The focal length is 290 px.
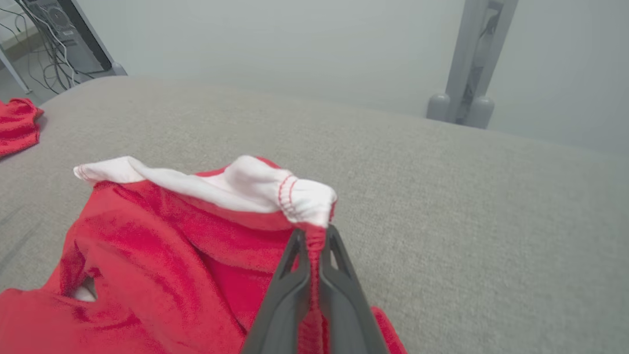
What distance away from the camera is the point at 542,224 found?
20.6 centimetres

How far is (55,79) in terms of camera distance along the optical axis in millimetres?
1609

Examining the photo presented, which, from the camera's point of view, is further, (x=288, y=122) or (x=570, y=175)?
(x=288, y=122)

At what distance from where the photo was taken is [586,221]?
20.5 centimetres

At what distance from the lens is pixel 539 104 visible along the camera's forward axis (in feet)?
1.667

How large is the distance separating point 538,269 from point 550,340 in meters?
0.046

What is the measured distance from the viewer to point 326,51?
60.9 centimetres

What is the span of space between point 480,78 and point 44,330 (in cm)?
64.7

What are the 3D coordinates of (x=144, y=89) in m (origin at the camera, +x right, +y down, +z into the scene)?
(-0.270, -0.137, 0.461)

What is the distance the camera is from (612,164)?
0.251 meters

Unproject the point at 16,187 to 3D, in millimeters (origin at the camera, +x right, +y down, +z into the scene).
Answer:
(-341, 10, 311)

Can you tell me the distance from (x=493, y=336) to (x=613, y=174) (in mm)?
202

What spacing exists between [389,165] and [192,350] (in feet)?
0.688

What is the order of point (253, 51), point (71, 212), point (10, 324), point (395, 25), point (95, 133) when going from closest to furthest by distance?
point (10, 324), point (71, 212), point (95, 133), point (395, 25), point (253, 51)

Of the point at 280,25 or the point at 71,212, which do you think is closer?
the point at 71,212

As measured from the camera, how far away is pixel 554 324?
0.507 ft

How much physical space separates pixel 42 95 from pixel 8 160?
1611 mm

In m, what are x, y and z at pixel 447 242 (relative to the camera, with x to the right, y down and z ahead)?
(0.094, 0.047, 0.200)

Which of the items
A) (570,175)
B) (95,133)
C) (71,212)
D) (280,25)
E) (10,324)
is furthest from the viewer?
(280,25)

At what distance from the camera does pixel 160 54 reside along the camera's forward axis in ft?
2.681

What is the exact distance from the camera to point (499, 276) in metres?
0.179

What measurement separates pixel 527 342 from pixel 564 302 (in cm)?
3.9

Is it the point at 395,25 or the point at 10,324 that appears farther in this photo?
the point at 395,25
